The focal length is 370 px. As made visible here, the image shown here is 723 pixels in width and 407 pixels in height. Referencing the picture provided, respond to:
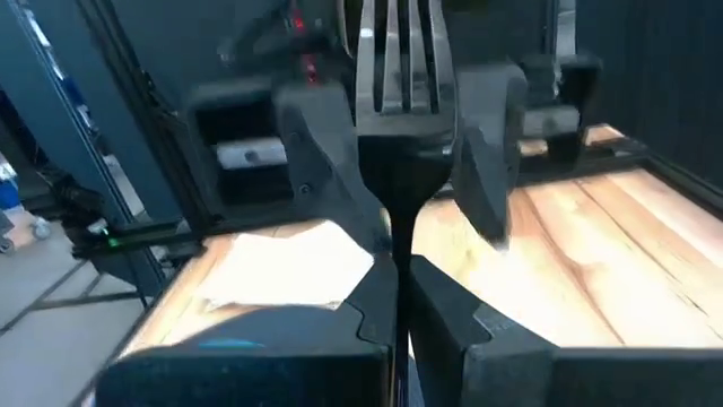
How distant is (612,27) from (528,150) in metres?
0.928

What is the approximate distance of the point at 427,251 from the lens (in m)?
0.491

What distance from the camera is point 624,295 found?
1.182 ft

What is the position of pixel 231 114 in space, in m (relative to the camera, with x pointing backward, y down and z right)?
(-0.160, -0.040, -0.058)

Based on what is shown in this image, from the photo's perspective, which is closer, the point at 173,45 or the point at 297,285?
the point at 297,285

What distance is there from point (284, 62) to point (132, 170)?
1.493m

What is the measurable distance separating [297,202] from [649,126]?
1.618 meters

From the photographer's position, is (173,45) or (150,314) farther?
(173,45)

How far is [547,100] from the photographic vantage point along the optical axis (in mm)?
172

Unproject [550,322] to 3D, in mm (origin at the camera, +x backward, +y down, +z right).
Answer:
(-352, 114, 183)

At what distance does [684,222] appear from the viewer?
0.431m

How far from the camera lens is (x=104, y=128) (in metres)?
1.342

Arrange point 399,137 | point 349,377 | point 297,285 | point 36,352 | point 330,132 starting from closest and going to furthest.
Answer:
point 349,377 < point 399,137 < point 330,132 < point 297,285 < point 36,352

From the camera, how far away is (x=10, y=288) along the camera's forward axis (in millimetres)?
2206

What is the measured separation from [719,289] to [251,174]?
0.435 metres

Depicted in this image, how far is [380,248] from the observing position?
4.12 inches

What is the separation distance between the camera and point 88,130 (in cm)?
136.8
